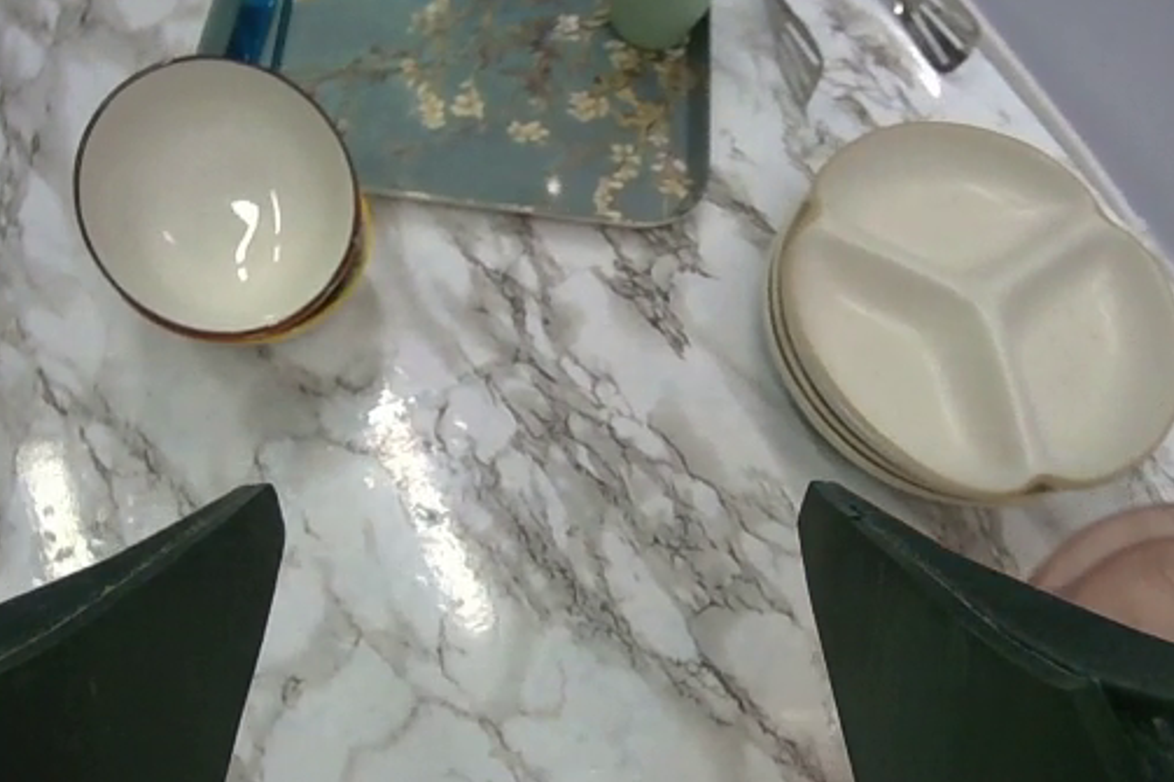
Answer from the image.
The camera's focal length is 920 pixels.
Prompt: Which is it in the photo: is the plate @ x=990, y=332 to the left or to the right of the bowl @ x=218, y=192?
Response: right

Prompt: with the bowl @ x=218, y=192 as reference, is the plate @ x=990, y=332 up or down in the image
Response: down

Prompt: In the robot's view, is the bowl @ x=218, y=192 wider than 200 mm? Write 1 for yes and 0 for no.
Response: 0

